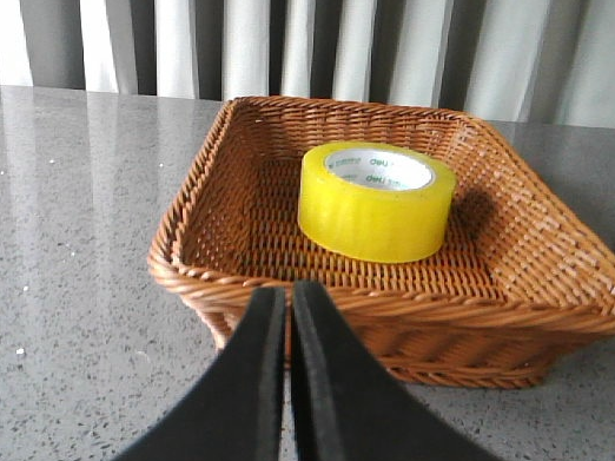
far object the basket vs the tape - the tape
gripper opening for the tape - 107 millimetres
